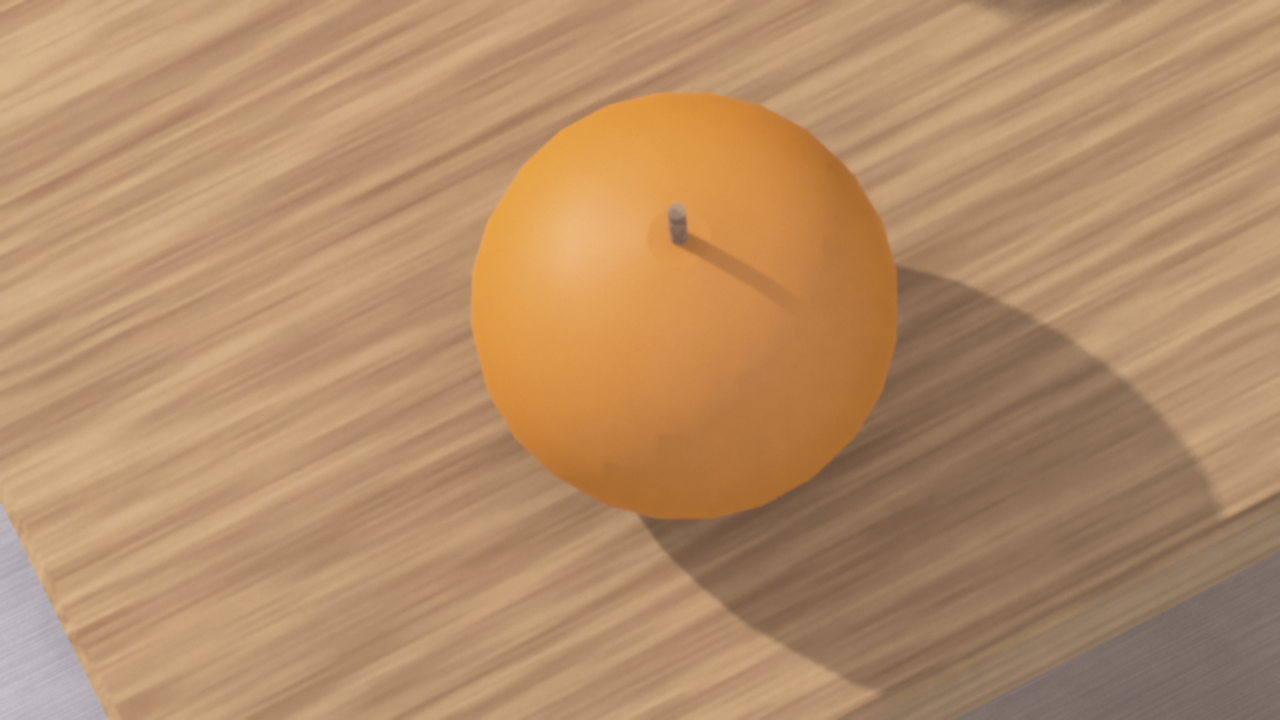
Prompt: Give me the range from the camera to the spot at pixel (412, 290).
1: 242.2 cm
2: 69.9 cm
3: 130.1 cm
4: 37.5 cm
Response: 2

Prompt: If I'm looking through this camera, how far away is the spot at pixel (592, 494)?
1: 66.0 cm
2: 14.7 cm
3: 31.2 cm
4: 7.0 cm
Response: 1

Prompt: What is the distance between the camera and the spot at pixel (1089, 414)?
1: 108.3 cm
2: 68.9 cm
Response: 2

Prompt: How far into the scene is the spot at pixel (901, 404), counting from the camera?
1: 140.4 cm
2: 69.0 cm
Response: 2

